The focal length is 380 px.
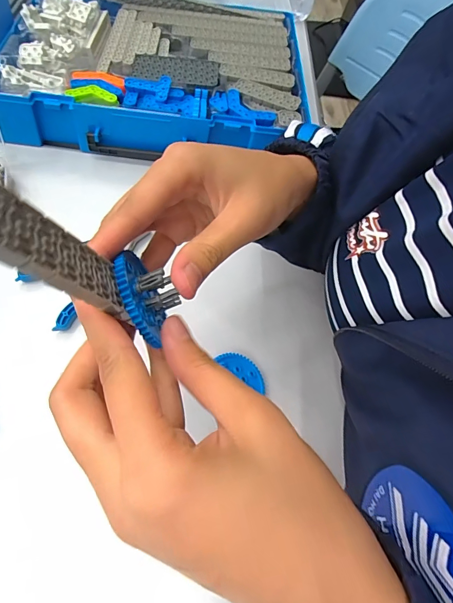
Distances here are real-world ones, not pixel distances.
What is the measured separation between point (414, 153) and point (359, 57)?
2.312 feet

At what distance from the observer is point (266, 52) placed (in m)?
0.44

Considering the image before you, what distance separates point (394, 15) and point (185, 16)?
45.4cm

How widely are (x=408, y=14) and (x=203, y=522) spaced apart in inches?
34.09

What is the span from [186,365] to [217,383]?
17 millimetres

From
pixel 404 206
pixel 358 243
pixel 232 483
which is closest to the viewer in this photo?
pixel 232 483

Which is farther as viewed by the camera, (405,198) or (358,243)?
(358,243)

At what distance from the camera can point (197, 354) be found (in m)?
0.17

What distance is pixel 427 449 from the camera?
7.66 inches

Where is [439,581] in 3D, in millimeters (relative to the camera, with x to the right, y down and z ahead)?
(81, 108, 186)

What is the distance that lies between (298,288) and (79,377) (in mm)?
265

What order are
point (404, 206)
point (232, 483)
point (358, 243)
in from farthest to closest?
point (358, 243)
point (404, 206)
point (232, 483)

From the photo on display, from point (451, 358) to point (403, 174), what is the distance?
0.348 ft

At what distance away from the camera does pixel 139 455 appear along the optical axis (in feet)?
0.42

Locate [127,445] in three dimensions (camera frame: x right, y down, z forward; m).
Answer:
(-0.034, 0.047, 0.130)

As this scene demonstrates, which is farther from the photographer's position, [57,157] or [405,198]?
[57,157]

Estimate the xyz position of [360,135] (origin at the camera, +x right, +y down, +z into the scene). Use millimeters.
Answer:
(80, -102, 229)

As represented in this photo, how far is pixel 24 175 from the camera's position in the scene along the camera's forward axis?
1.219 ft

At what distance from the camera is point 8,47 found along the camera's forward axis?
1.246 feet

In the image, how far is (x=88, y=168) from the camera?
39.7 cm

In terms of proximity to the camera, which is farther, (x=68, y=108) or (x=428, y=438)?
(x=68, y=108)

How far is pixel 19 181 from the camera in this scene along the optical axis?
0.37 m

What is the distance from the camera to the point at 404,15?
66.8 centimetres
